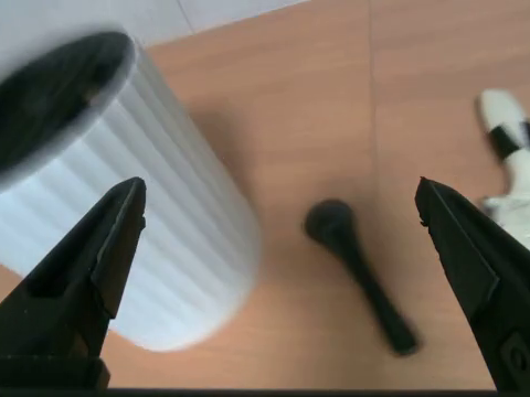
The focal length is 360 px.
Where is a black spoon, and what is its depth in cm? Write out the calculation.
Position in the image: (360, 275)
Endpoints: (316, 204), (418, 343)
Apparent span = sqrt((418 - 316)^2 + (343 - 204)^2) = 172 px
True span: about 13.8 cm
Depth = focal length * true span / apparent span = 360 * 13.8 / 172 = 28.9 cm
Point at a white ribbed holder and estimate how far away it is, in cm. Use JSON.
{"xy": [71, 193], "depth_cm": 17.7}
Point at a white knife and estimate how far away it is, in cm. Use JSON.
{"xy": [529, 193], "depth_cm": 27.2}
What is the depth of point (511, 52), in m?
0.390
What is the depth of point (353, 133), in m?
0.393
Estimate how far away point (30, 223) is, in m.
0.176
